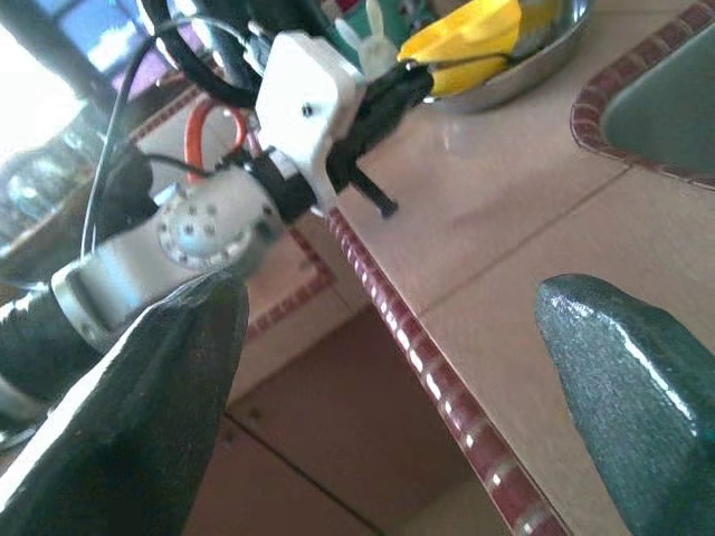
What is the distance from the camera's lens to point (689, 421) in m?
0.06

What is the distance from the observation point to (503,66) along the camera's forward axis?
35.1cm

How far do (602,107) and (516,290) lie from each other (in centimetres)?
16.7

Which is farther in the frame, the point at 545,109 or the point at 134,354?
the point at 545,109

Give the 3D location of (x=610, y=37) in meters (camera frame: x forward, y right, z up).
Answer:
(0.334, 0.193, 0.169)

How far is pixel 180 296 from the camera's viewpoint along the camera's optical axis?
0.262 feet

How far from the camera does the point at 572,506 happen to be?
0.14 m

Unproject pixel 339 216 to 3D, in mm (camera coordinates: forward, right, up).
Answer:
(377, -13, 38)

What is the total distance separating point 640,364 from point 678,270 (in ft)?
0.46

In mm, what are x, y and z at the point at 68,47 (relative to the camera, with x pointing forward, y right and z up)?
(1042, -666, 500)

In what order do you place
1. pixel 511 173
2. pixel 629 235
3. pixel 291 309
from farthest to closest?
pixel 291 309
pixel 511 173
pixel 629 235

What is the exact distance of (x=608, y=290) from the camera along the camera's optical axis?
80 mm

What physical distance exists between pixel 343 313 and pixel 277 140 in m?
0.32

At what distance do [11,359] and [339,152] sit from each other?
200 mm

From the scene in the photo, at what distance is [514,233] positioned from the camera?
0.24 meters

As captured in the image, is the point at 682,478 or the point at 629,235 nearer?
the point at 682,478

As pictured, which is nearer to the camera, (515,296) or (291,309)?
(515,296)

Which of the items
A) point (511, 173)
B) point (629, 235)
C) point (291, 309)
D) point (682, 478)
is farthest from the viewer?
point (291, 309)

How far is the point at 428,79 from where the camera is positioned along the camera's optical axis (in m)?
0.29

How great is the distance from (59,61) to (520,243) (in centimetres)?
121.4

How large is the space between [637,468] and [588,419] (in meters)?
0.01

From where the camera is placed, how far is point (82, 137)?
64.4cm

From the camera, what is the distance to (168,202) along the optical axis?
0.820 ft
